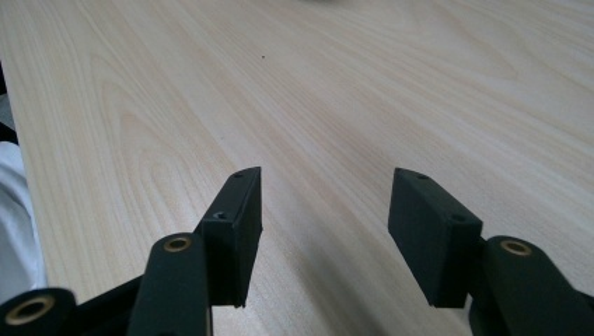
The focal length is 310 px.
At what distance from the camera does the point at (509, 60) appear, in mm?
150
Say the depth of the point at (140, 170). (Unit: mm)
167
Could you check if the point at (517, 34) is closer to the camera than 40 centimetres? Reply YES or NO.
YES
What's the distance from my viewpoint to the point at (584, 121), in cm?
12.8
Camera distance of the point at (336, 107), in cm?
15.9
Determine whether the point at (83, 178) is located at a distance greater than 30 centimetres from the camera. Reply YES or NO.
NO
